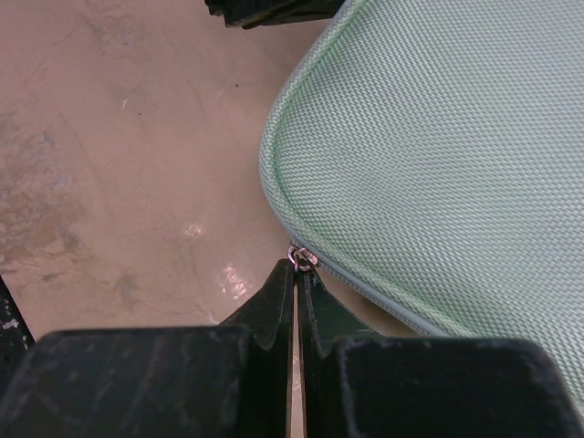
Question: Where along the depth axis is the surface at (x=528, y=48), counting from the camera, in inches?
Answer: Approximately 5.6 in

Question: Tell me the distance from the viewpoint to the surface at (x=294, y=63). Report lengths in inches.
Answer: Approximately 9.5 in

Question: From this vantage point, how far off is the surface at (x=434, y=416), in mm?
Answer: Approximately 29 mm

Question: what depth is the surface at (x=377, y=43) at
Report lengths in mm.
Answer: Approximately 142 mm

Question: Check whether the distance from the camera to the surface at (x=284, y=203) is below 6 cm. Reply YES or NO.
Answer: NO

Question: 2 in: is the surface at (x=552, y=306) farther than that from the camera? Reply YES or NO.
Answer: YES

